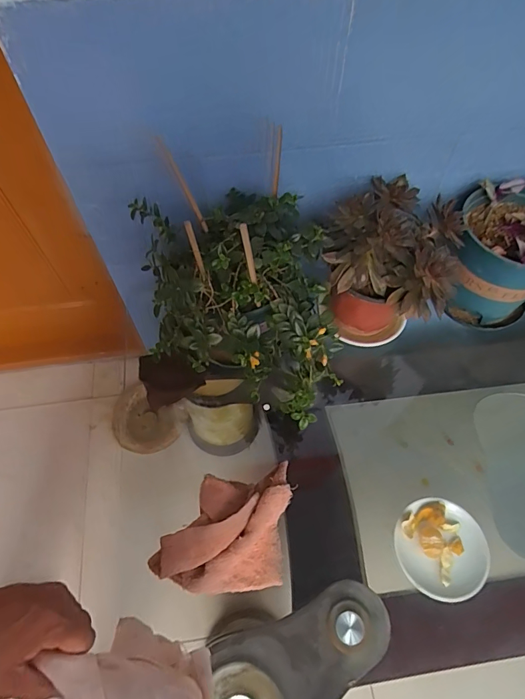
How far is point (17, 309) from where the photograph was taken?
3.740 feet

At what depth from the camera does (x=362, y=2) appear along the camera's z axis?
47.8 cm

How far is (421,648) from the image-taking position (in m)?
0.689

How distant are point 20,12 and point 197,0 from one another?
7.40 inches

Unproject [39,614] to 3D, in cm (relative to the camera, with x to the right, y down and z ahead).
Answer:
(-16.9, 20.0, 31.4)

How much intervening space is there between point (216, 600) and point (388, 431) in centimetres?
52.8

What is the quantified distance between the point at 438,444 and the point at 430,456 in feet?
0.120

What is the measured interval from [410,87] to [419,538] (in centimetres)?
73.5

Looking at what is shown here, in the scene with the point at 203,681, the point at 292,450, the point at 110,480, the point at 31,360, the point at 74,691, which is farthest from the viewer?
the point at 31,360

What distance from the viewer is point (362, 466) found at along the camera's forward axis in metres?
0.868

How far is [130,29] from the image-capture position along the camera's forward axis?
18.45 inches

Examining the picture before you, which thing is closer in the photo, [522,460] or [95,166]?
[95,166]

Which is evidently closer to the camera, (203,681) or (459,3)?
(203,681)

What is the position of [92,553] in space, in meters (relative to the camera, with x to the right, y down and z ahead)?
(-0.403, 0.484, 0.984)

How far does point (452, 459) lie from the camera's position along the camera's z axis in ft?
2.818

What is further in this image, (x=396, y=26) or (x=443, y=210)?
(x=443, y=210)

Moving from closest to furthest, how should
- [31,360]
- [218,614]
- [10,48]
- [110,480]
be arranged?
[10,48], [218,614], [110,480], [31,360]

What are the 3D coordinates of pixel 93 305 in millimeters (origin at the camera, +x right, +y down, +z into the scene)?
(-471, -123, 1157)

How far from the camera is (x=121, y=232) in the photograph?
27.71 inches

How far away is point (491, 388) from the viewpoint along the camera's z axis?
0.944m

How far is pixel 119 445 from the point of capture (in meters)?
1.114

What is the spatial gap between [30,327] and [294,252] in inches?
36.74

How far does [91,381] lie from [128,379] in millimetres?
110
